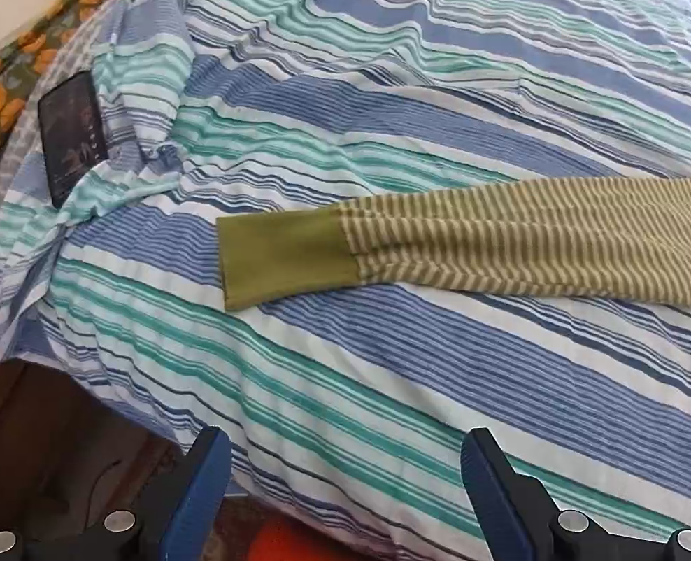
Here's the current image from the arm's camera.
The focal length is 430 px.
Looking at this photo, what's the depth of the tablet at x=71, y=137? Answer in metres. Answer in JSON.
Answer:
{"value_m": 0.349}
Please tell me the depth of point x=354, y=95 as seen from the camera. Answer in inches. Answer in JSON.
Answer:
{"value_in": 14.0}
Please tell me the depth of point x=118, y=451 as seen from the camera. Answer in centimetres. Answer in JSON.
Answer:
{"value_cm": 65.8}
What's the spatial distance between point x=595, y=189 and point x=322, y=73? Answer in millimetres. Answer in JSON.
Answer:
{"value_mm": 255}
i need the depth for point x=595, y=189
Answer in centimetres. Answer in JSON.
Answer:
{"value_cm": 26.7}
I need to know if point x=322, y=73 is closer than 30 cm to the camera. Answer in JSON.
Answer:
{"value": false}
